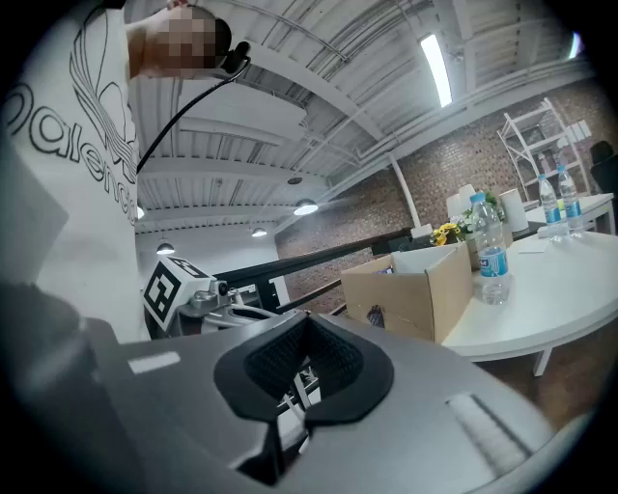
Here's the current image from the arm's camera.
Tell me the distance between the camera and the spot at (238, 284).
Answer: 0.56m
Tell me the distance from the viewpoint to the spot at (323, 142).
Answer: 2.00m
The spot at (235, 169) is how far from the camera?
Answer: 2.18m
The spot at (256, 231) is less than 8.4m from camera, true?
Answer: yes
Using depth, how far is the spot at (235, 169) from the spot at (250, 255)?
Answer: 3.33m
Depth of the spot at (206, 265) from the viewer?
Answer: 3.99m
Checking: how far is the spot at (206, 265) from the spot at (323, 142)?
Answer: 4.59m
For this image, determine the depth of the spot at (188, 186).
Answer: 2.34m
